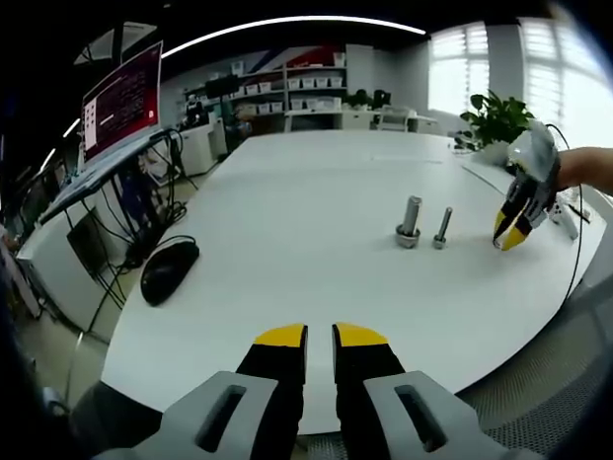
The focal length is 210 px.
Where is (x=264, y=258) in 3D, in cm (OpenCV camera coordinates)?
(-5.5, 3.6, 26.7)

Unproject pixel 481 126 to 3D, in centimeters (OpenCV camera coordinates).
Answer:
(77.0, -46.7, 59.6)

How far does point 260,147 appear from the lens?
31.73 inches

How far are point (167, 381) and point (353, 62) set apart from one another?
19.080ft

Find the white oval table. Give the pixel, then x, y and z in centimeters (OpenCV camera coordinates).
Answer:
(284, 220), at (-3.5, -1.5, 33.5)

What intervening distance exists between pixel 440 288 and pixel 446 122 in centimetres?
412.0

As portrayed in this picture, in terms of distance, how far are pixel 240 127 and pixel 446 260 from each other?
4.191 meters

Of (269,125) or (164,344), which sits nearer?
(164,344)

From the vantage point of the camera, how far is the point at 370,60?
377.2cm

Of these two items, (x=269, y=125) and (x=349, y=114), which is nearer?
(x=349, y=114)

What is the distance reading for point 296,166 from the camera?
551mm

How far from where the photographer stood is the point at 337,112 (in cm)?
270.5

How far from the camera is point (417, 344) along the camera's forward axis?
0.151m

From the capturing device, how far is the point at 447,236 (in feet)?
0.879

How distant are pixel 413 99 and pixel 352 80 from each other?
1532mm

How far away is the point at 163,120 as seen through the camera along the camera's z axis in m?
4.256

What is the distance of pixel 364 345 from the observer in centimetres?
7.8

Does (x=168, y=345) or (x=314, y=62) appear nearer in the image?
(x=168, y=345)
